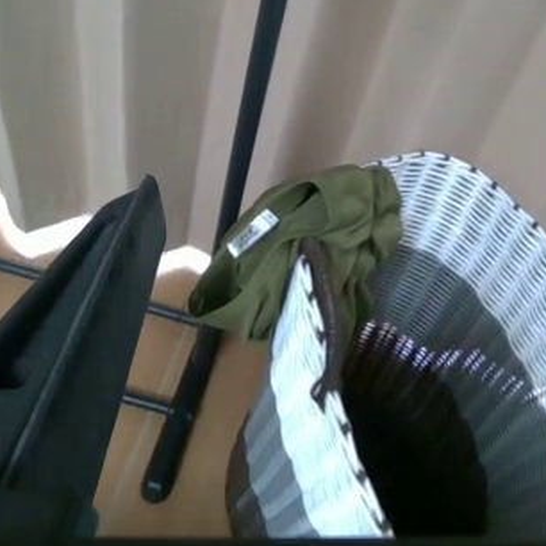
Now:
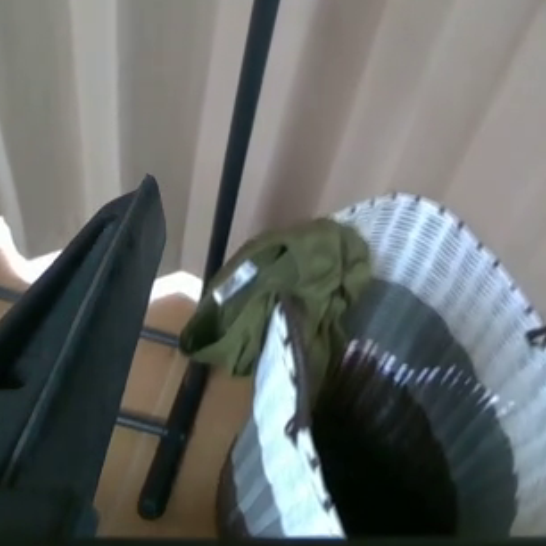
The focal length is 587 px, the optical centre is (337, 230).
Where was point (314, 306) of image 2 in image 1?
[342, 258]
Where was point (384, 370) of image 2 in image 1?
[404, 349]
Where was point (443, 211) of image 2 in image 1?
[475, 170]
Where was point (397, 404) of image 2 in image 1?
[419, 382]
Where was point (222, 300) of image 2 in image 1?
[237, 253]
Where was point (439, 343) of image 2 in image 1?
[468, 316]
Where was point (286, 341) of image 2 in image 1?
[311, 295]
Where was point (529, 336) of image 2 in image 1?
out of view
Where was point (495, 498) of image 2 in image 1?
[533, 481]
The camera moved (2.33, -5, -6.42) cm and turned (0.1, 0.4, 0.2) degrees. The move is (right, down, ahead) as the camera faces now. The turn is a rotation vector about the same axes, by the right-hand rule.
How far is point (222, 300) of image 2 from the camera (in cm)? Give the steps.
Same point in image 1: (237, 253)
Lens distortion: small
Corrected for the turn = (237, 253) rotated by (-0.1, -0.4, -0.2) degrees = (233, 254)
Shift in y = 254 - 300 = -46 px
Pixels from centre = 254 - 230 = 24 px
Depth = (focal length * move down - pixels from centre * move ahead) / shift = (587 * (-5) - 24 * (-6.42)) / (-46) = (-2935 - (-154.08)) / (-46) = -2780.92 / (-46) = 60.5 cm
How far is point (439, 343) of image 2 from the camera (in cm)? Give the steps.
Same point in image 1: (468, 316)
Lens distortion: small
Corrected for the turn = (468, 316) rotated by (-0.1, -0.4, -0.2) degrees = (464, 316)
Shift in y = 316 - 343 = -27 px
Pixels from centre = 316 - 230 = 86 px
Depth = (focal length * move down - pixels from centre * move ahead) / shift = (587 * (-5) - 86 * (-6.42)) / (-27) = (-2935 - (-552.12)) / (-27) = -2382.88 / (-27) = 88.3 cm
